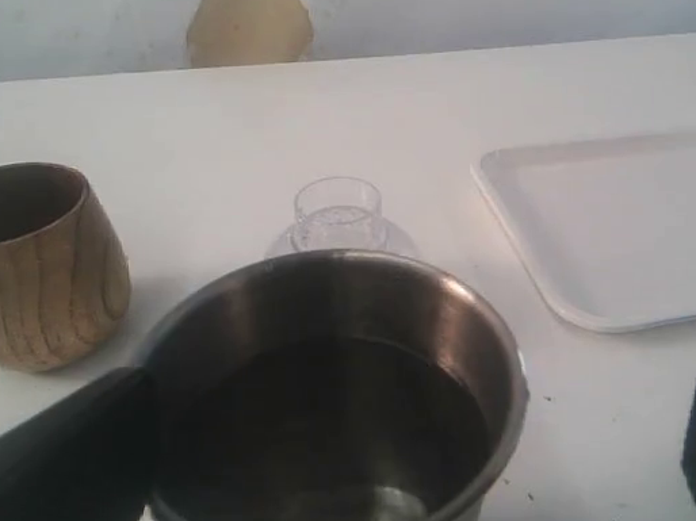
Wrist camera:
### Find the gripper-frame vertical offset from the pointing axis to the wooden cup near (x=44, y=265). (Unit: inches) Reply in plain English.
In the gripper's frame, the vertical correction needed to align with the wooden cup near (x=44, y=265) is 1.5 inches down.

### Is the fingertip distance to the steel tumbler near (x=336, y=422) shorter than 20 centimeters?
Yep.

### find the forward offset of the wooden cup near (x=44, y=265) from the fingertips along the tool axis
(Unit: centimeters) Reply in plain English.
Counting only the direction the gripper points, the wooden cup near (x=44, y=265) is ahead of the jaw tips by 15.0 centimeters.

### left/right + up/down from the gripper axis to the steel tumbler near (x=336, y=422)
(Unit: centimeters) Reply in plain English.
The in-plane displacement from the gripper axis to the steel tumbler near (x=336, y=422) amounts to 2.4 centimeters to the left and 4.9 centimeters down.

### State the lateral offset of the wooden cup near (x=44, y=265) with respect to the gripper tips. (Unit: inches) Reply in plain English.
The lateral offset of the wooden cup near (x=44, y=265) from the gripper fingertips is 6.0 inches to the left.

